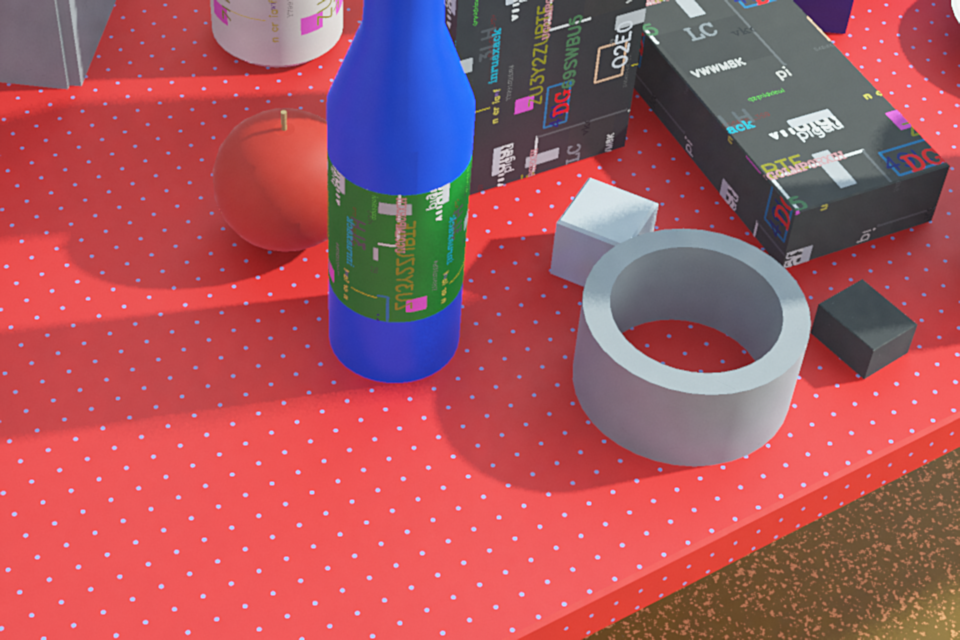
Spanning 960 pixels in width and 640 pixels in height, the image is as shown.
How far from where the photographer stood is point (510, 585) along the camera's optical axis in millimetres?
717

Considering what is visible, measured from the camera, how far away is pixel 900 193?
0.851m

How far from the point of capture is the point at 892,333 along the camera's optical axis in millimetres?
798

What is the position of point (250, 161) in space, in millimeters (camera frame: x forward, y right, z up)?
(799, -105, 72)

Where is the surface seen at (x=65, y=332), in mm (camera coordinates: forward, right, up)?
(798, -189, -6)

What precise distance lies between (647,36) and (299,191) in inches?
8.71

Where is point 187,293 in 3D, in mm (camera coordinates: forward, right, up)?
(819, -137, 12)

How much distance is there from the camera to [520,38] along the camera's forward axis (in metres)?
0.816

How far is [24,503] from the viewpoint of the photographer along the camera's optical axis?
0.732 m

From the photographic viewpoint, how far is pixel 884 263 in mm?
859

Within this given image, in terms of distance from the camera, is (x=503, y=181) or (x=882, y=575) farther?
(x=882, y=575)

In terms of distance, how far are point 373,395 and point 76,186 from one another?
0.652ft

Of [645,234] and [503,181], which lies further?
[503,181]

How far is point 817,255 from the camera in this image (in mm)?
856

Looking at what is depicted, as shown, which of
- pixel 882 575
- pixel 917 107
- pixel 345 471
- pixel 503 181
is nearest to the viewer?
pixel 345 471

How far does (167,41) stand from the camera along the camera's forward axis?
0.946 m

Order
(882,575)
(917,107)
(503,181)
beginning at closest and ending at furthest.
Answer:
(503,181)
(917,107)
(882,575)

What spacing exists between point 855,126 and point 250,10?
31.3 cm

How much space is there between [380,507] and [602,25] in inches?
10.23

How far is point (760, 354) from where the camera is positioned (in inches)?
31.58

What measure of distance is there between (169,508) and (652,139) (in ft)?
1.089

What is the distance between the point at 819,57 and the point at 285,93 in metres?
0.278

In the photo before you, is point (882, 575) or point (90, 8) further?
point (882, 575)
